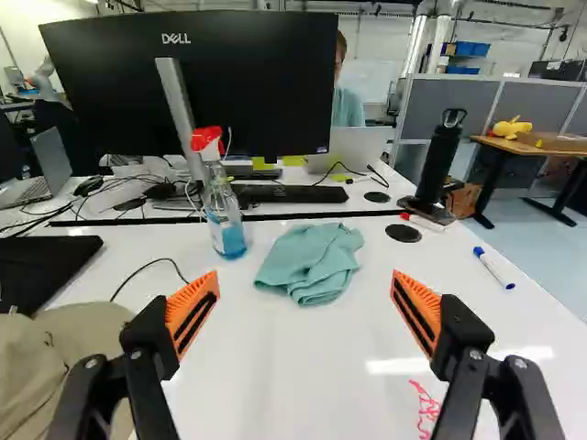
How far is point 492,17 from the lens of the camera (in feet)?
15.083

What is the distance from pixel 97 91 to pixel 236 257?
57.9 centimetres

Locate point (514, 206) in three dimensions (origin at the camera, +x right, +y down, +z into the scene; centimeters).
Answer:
(235.4, -23.9, 237.6)

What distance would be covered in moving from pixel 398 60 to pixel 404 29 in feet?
1.571

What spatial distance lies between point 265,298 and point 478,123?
2.646m

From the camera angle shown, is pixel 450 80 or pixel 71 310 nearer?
pixel 71 310

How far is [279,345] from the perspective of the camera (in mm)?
322

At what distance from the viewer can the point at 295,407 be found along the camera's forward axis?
257 mm

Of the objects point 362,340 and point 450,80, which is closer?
point 362,340

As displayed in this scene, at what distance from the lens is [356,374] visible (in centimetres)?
28.9

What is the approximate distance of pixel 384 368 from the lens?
0.296 m

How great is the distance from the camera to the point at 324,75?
0.599 m

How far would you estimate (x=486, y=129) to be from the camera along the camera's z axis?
205.0 centimetres

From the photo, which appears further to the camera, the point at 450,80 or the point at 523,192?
the point at 523,192

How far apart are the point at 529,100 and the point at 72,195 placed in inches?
128.84

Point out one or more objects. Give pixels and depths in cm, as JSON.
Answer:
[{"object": "white tabletop", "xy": [284, 376], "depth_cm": 28.6}]

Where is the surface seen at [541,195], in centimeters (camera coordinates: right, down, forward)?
(280.7, -38.1, 248.0)

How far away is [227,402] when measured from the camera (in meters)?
0.259
